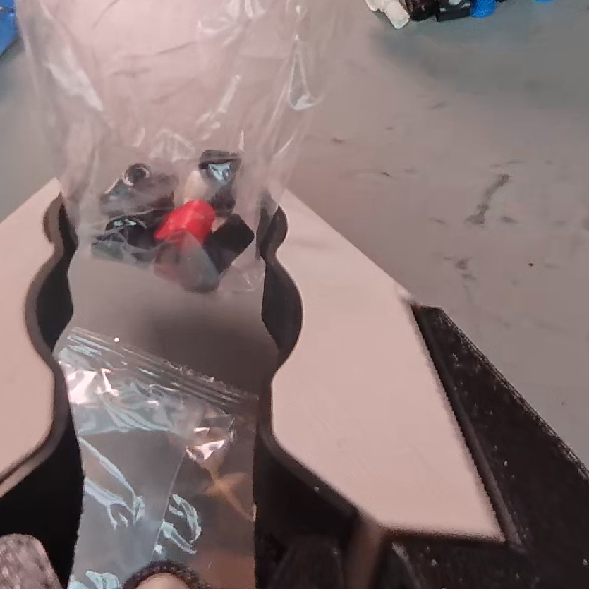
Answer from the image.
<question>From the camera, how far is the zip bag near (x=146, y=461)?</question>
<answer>approximately 15 cm</answer>
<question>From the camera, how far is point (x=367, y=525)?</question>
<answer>approximately 7 cm</answer>
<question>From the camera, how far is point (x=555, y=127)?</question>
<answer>approximately 16 cm</answer>
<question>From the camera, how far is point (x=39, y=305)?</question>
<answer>approximately 9 cm</answer>
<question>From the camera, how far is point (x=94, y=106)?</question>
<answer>approximately 16 cm</answer>
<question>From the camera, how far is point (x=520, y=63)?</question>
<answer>approximately 17 cm</answer>
